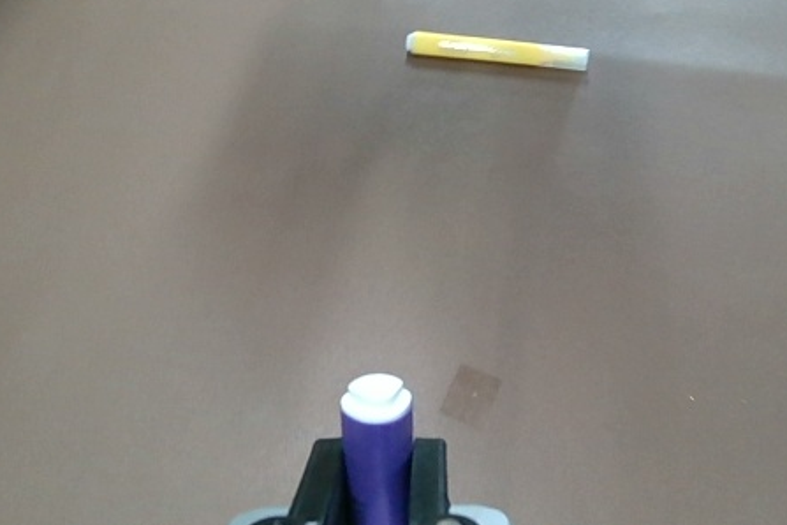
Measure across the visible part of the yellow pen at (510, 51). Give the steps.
Actual size: about 13.3 cm
Endpoints: (406, 42), (587, 59)
Apparent size = sqrt((587 - 406)^2 + (59 - 42)^2) = 182 px
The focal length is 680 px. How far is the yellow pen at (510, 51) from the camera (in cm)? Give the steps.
Distance from the camera = focal length * actual size / apparent size = 680 * 13.3 / 182 = 49.7 cm
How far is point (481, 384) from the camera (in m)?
0.362
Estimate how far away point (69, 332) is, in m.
0.381
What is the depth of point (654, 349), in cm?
37.4
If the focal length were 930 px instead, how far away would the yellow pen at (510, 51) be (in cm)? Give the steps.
Distance from the camera = focal length * actual size / apparent size = 930 * 13.3 / 182 = 68.0 cm
